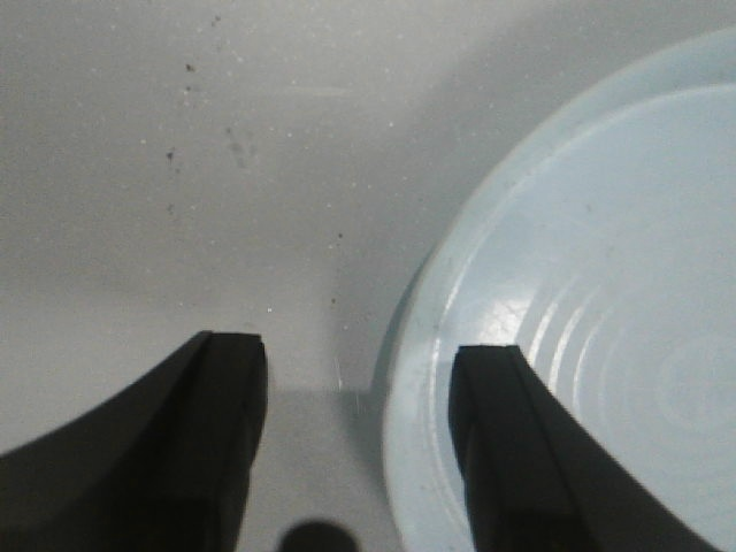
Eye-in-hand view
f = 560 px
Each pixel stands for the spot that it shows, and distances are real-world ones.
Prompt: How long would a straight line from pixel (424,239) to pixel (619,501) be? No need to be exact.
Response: 3 inches

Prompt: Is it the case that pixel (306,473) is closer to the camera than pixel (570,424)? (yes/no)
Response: no

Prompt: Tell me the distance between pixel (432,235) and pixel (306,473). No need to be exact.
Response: 3 inches

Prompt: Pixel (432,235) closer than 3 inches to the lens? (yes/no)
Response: no

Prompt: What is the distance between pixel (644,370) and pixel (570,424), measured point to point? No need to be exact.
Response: 3 inches

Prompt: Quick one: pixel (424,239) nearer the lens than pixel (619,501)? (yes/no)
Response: no

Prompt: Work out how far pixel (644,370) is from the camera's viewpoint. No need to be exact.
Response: 6 inches

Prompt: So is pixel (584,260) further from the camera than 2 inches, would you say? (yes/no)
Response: yes

